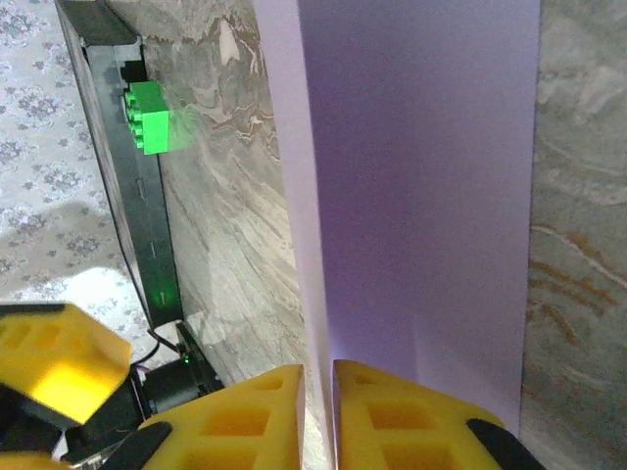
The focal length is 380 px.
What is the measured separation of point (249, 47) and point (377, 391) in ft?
0.445

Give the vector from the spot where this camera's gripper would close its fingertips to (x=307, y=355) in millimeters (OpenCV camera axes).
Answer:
(-5, 23, 92)

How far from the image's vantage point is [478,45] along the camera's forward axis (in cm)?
6.5

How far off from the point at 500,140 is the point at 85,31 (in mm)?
349

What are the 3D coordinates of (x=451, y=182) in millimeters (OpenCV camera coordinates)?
(26, -10, 74)

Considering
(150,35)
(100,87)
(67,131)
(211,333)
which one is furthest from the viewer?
(67,131)

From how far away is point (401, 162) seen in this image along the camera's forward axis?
0.075 m

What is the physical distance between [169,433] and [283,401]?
0.020 meters

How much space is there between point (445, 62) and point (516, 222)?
0.033 meters

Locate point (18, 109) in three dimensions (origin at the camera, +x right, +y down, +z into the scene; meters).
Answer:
(-0.450, -0.192, 0.574)

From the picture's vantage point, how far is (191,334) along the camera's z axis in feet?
1.644

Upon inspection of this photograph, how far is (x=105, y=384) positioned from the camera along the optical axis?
148mm

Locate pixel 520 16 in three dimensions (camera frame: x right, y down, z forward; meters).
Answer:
(0.034, -0.036, 0.063)

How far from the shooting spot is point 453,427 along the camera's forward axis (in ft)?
0.201

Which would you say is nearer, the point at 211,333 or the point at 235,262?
the point at 235,262

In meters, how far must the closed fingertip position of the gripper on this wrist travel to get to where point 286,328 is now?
0.108

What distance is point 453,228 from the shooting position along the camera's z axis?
77mm

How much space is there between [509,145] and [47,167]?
2.355 feet

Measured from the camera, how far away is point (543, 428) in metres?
0.083

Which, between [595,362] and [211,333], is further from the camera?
[211,333]

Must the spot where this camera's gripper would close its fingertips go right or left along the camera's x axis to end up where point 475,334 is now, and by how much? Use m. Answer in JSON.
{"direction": "right", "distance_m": 0.035}

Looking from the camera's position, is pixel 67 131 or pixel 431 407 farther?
pixel 67 131

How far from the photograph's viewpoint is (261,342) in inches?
9.68

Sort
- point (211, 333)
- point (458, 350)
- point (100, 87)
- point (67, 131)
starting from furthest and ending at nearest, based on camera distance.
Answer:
point (67, 131) → point (211, 333) → point (100, 87) → point (458, 350)

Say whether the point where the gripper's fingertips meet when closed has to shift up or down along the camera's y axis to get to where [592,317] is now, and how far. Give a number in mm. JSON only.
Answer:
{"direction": "up", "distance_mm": 21}

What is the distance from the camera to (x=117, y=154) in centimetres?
34.2

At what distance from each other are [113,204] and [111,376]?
1.322ft
